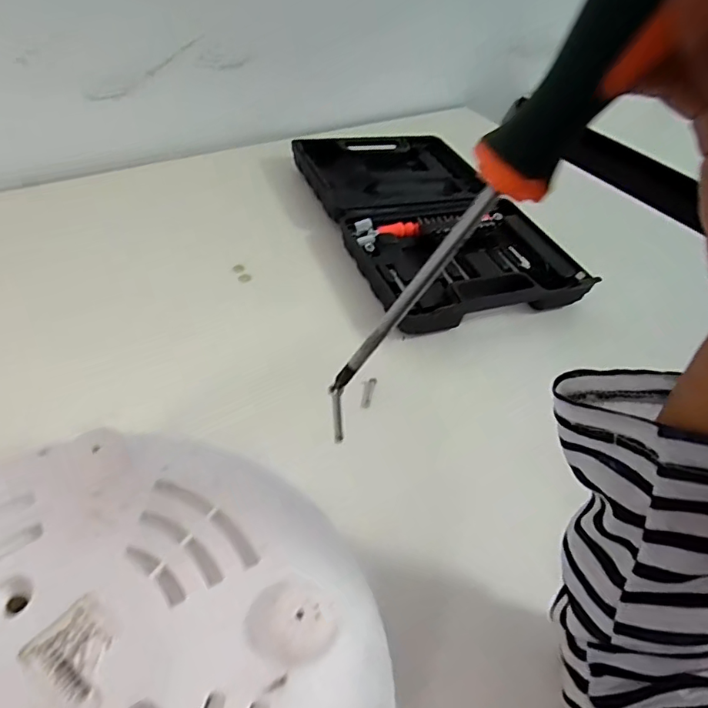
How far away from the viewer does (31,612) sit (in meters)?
0.176

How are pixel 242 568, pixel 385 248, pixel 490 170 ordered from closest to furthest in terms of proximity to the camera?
pixel 490 170 → pixel 242 568 → pixel 385 248

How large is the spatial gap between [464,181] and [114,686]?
62.3cm

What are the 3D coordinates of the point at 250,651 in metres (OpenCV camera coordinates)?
(-0.035, 0.099, 0.174)

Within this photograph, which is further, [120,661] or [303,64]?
[303,64]

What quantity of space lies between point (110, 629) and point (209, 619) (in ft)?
0.105

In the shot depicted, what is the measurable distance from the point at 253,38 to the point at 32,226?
335 mm

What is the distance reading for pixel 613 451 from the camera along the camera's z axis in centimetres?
20.9

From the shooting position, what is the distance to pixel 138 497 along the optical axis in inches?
8.04

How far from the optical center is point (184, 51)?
593 millimetres

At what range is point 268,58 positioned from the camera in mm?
635

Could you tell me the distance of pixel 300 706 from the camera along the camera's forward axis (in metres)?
0.168

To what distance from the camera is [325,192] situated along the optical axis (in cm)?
57.5

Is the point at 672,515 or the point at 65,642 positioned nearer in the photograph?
the point at 65,642

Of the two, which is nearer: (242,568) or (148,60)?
(242,568)

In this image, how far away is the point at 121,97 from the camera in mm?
579

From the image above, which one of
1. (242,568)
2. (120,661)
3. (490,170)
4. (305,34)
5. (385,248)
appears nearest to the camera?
(490,170)

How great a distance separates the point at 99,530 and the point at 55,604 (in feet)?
0.087

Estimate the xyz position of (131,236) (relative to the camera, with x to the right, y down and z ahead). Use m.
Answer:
(-0.253, -0.133, 0.590)

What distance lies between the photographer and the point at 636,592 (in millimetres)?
209

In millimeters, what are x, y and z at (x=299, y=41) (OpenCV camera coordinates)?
(-65, -375, 624)

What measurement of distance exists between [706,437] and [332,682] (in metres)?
0.151

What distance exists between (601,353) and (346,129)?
1.395 feet
